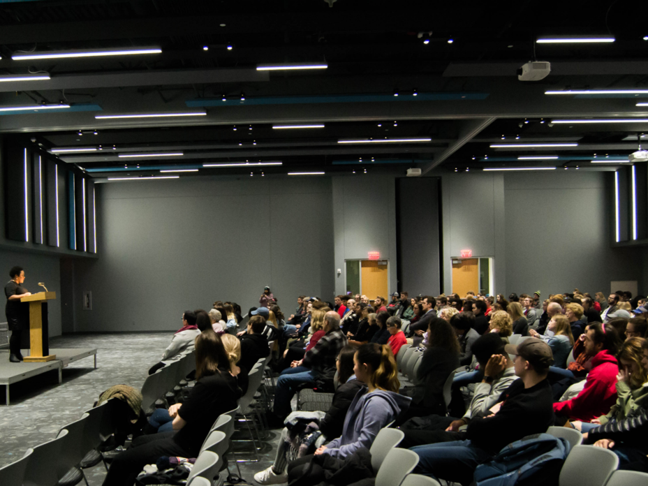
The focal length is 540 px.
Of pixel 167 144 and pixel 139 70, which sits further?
pixel 167 144

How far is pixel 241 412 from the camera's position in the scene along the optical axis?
15.7 feet

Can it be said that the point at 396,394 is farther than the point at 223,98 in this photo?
No

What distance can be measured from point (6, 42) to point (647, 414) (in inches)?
328

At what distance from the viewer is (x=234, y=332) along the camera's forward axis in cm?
882

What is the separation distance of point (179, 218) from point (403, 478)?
55.3ft

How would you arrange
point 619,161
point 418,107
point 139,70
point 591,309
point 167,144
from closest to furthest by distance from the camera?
1. point 591,309
2. point 139,70
3. point 418,107
4. point 167,144
5. point 619,161

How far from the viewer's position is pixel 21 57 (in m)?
7.62

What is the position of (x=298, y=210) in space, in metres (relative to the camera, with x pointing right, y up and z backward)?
(-0.85, 1.09, -18.09)

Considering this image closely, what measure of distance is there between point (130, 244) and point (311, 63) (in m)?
12.2

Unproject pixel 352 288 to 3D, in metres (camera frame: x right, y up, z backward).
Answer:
(0.92, -1.45, -17.07)

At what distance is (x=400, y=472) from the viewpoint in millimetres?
2298

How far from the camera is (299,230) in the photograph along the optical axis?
18.0 meters

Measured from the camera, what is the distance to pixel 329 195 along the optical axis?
18034 mm

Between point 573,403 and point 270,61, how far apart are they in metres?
7.39

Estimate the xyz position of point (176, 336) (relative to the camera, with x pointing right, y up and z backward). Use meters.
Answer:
(-1.80, -1.14, -6.61)

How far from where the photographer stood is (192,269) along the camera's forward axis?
17992 millimetres

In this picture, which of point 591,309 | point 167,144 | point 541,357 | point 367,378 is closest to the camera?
point 541,357

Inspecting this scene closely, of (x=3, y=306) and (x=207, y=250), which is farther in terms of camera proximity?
(x=207, y=250)

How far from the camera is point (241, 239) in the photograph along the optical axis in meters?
18.1

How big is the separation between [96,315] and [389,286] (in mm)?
9670

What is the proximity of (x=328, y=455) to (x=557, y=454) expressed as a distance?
116cm

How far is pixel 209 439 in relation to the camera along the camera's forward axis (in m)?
2.93
